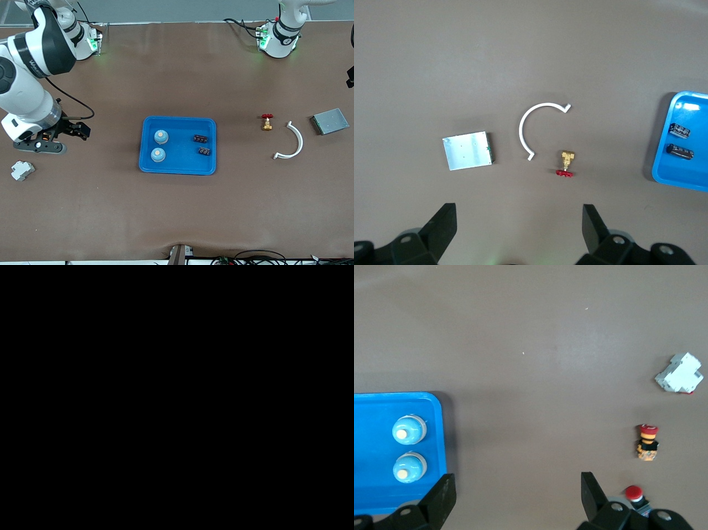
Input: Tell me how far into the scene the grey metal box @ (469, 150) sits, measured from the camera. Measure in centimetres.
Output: 61.7
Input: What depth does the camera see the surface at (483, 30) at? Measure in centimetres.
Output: 60.1
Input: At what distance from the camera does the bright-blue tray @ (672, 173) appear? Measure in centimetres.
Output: 62.5
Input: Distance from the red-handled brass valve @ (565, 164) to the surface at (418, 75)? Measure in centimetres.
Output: 50.6
